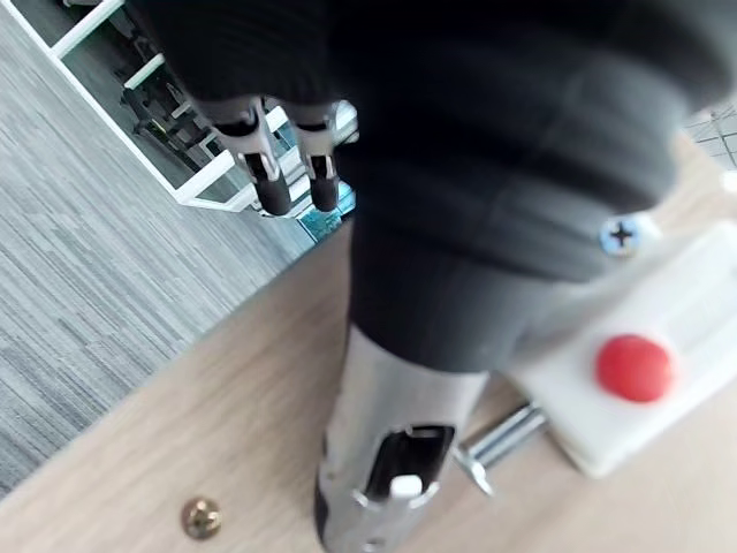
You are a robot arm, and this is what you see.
Prompt: Point to the red button.
Response: (628, 373)

